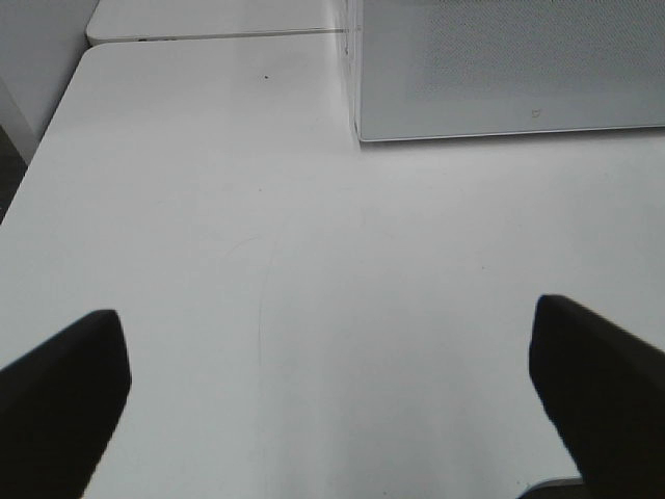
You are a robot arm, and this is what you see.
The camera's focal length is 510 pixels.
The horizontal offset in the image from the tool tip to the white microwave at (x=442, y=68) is 11 centimetres right.
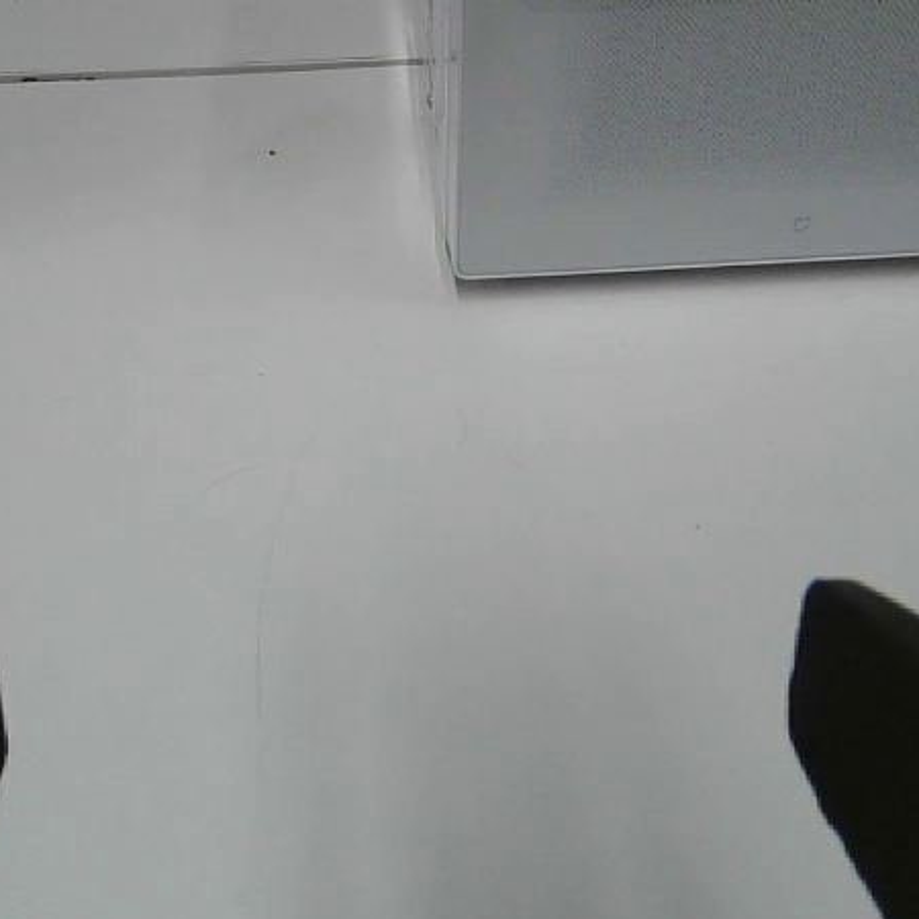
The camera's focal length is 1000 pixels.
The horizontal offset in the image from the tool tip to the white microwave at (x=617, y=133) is 11 centimetres right.
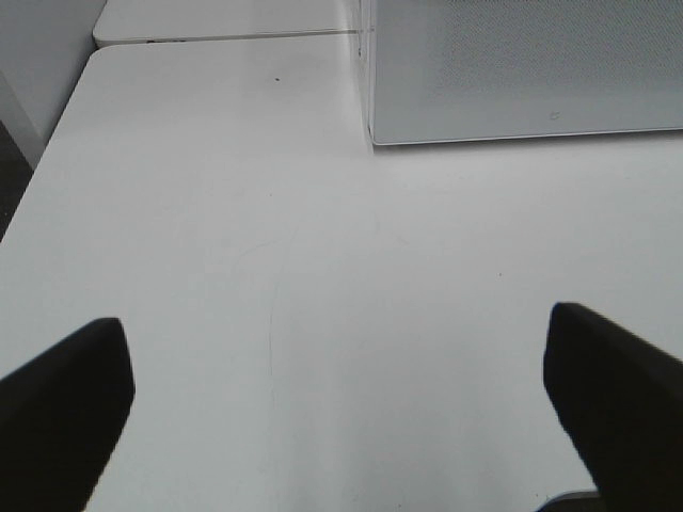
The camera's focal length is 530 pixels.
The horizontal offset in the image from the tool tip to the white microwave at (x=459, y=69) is 11 centimetres right.
